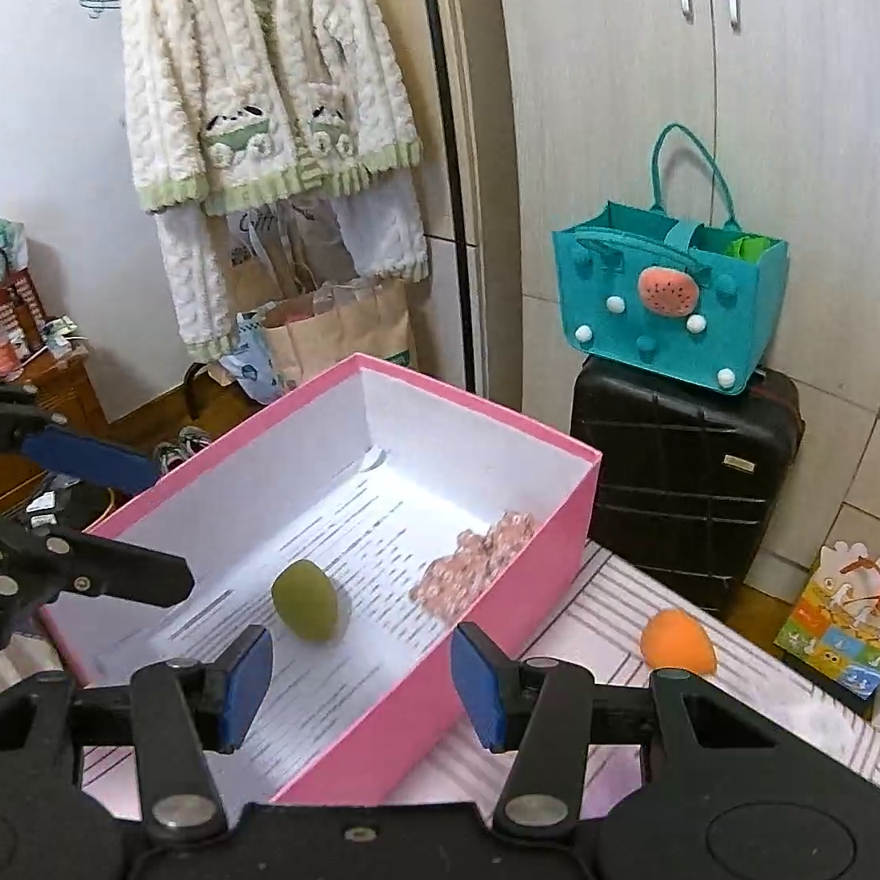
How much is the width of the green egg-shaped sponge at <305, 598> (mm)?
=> 56 mm
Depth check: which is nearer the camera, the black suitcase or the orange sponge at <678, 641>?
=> The orange sponge
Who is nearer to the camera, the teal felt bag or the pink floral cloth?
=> The pink floral cloth
